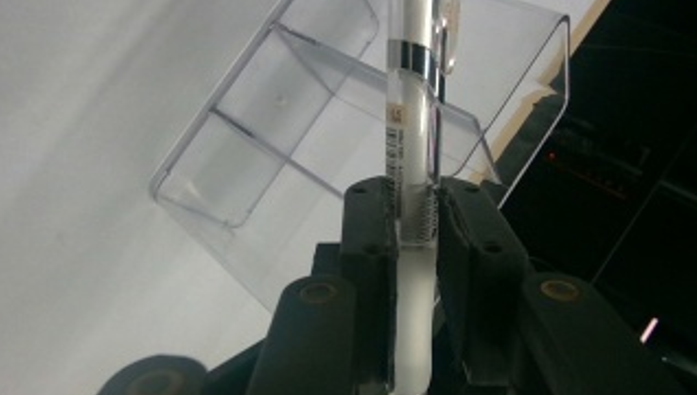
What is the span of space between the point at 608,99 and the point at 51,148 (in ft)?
5.486

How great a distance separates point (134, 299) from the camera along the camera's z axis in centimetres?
21.0

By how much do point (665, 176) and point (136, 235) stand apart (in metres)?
1.597

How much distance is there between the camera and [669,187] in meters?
1.429

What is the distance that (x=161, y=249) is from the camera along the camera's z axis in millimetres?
207

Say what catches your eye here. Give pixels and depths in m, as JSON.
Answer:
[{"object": "pen", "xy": [410, 148], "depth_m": 0.079}]

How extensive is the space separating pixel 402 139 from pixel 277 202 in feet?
0.580

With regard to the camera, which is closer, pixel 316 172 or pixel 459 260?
pixel 459 260

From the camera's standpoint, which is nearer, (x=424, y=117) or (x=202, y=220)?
(x=424, y=117)

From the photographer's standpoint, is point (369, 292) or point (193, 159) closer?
point (369, 292)

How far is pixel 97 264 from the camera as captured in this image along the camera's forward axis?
0.616 feet

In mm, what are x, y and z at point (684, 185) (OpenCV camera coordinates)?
(1027, -36, 1400)

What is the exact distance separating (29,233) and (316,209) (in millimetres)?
147

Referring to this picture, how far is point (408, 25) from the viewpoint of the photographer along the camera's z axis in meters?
0.074

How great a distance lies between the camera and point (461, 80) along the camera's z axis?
0.472 ft

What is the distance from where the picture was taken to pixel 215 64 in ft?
0.591

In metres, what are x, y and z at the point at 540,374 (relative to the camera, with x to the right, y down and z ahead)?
(0.026, 0.024, 0.065)

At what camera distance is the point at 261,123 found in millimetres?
213
